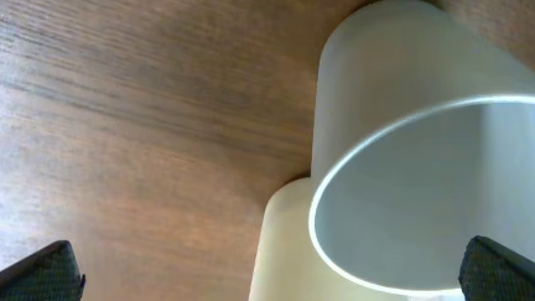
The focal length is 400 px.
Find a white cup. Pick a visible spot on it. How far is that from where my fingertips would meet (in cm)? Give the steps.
Where the fingertips would meet: at (271, 261), depth ≈ 9.5 cm
White cup: at (462, 154), depth ≈ 15.1 cm
Forward = object depth - fingertip depth = 15.1 - 9.5 = 5.6 cm
Right of the fingertips ≈ 7.1 cm
Down from the fingertips ≈ -2.0 cm
Distance = sqrt(forward^2 + right^2 + down^2) = sqrt(5.6^2 + 7.1^2 + (-2.0)^2) = 9.3 cm
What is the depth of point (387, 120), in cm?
9.3
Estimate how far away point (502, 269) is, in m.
0.08
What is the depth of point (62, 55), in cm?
17.1
